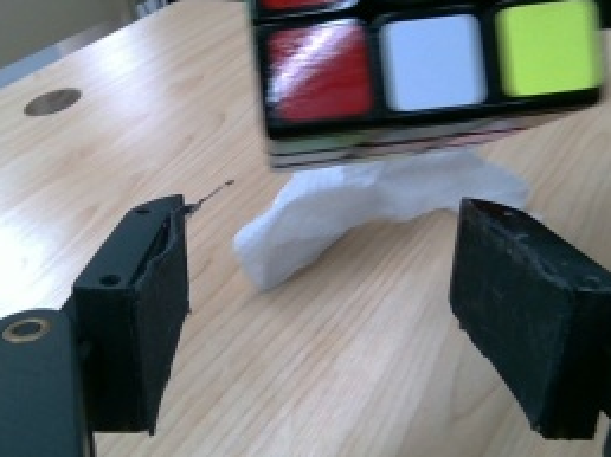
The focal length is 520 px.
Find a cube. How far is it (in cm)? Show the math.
Location: (425, 43)
Opposite edges: (256, 57), (598, 22)
Size in pixels = √((598 − 256)² + (57 − 22)²) = 344 px
True size ≈ 5.3 cm
Distance = focal length × true size / size in pixels = 520 × 5.3 / 344 = 8.0 cm
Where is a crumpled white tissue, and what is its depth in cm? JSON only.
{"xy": [361, 207], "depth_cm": 24.8}
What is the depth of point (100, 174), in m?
0.329
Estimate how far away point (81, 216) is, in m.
0.297
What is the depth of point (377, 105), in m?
0.082
